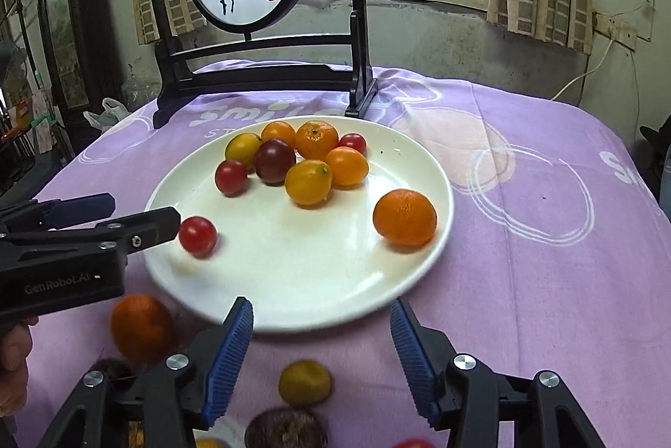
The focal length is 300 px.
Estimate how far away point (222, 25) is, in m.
0.384
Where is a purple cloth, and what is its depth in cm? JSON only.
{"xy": [567, 310], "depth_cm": 16.0}
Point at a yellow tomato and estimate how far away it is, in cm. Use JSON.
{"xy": [305, 382], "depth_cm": 14.1}
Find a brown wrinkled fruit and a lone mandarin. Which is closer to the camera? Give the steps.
Brown wrinkled fruit: at (285, 441), depth ≈ 11.9 cm
Lone mandarin: at (405, 217), depth ≈ 18.9 cm
Depths: 11.9 < 18.9
Closer to the camera: brown wrinkled fruit
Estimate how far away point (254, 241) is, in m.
0.236
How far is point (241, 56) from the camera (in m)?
1.030
